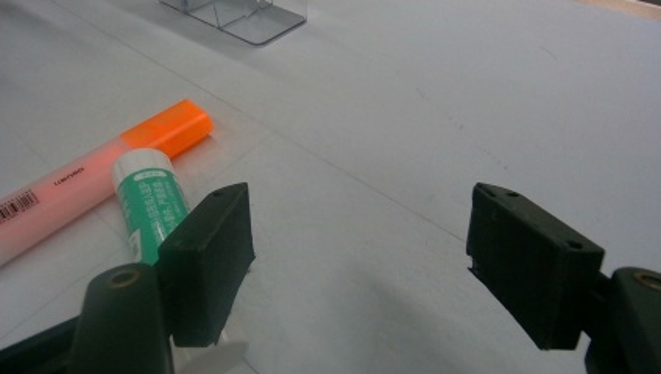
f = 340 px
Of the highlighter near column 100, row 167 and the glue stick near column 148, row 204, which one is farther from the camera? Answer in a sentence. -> The highlighter is farther.
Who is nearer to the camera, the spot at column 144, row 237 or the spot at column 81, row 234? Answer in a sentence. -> The spot at column 144, row 237 sits closer.
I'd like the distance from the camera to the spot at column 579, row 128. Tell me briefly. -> About 20.1 cm.
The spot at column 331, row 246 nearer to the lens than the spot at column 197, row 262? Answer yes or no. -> No.
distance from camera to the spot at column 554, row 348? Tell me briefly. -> Estimated at 7.0 cm.
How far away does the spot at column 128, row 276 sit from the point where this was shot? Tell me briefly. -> Roughly 6.4 cm from the viewpoint.
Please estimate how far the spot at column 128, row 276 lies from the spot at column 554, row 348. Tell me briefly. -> About 8.7 cm.
